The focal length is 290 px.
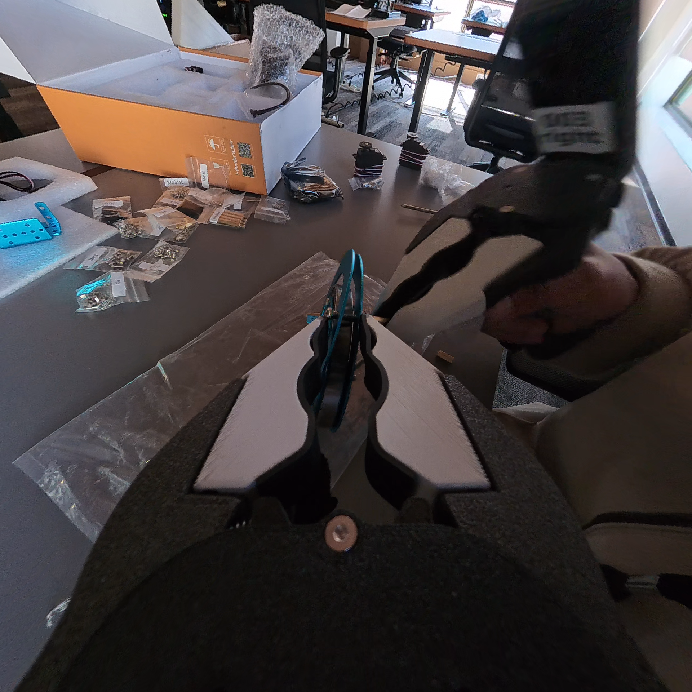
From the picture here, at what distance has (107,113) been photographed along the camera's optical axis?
0.37 m

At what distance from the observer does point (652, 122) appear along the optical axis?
3.05 m

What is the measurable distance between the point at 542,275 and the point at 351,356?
10.3cm

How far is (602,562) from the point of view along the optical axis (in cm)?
18.1

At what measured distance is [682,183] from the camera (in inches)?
86.55

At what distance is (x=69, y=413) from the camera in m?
0.21

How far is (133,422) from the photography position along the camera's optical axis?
21.2 centimetres

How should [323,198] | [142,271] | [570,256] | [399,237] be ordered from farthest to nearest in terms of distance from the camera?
[323,198], [399,237], [142,271], [570,256]

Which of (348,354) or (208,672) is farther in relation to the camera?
(348,354)

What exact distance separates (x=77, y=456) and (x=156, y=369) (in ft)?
0.24

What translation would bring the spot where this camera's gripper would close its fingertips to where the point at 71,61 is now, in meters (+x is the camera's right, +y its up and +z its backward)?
(-0.396, 0.396, -0.266)

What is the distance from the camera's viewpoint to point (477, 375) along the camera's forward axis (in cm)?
27.4

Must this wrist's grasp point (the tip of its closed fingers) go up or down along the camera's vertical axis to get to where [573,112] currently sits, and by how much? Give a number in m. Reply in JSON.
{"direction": "up", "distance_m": 0.104}

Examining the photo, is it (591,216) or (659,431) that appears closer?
(591,216)

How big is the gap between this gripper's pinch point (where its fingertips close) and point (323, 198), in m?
0.34

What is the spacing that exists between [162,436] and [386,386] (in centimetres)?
19.5

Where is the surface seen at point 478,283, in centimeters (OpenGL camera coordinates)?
(6.9, 3.2, -15.0)

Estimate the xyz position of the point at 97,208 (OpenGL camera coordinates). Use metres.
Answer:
(-0.303, 0.167, -0.353)

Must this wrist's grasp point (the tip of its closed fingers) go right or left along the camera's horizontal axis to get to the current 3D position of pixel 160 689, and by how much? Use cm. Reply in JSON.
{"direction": "left", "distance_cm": 2.3}

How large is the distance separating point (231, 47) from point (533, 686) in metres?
3.49

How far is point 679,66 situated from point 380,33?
353.5cm

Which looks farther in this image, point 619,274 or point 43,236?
point 43,236

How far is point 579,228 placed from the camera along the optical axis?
5.73 inches

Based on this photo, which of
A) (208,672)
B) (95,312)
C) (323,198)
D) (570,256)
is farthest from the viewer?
(323,198)

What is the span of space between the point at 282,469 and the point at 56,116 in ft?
1.93

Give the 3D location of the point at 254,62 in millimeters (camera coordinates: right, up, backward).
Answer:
(-155, 479, -491)

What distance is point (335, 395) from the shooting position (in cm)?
14.4
